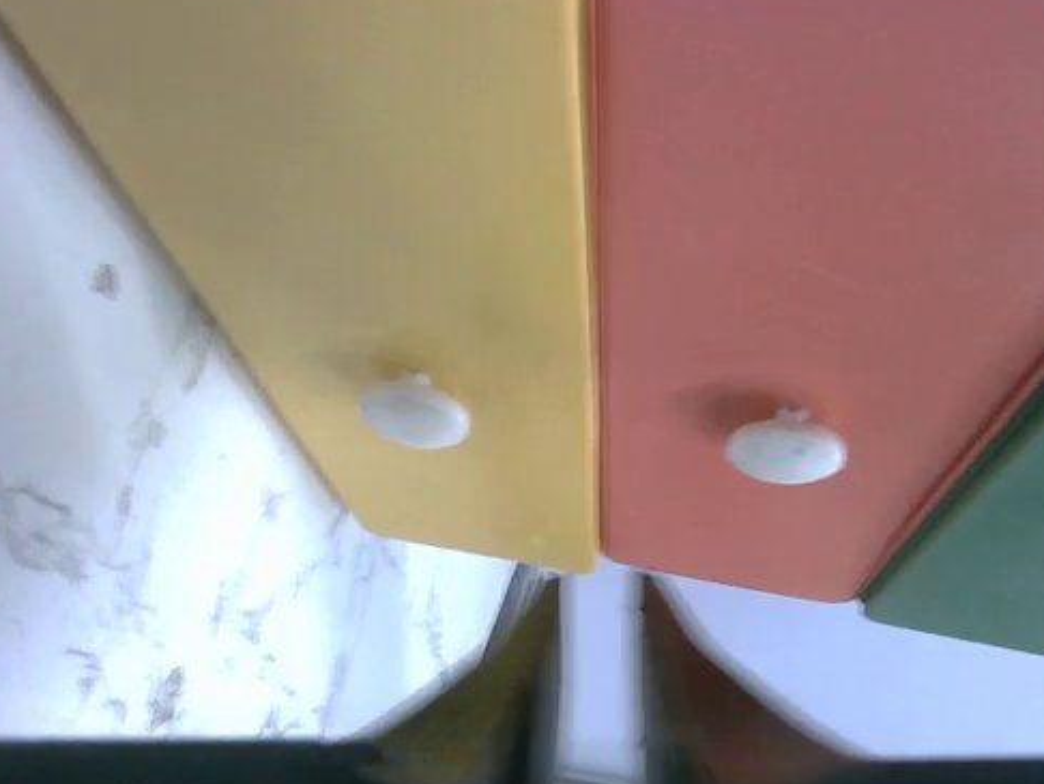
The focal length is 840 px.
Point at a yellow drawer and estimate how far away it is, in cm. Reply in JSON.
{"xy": [349, 144], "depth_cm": 10.3}
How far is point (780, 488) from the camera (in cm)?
17.8
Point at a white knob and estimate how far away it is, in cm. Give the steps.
Position in the image: (789, 449)
Opposite edges: (727, 446), (845, 446)
Apparent size = 845 - 727 = 118 px
Physical size ~ 2.1 cm
Depth = focal length * physical size / apparent size = 840 * 2.1 / 118 = 14.9 cm
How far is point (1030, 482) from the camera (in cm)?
14.7
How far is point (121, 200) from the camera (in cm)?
13.2
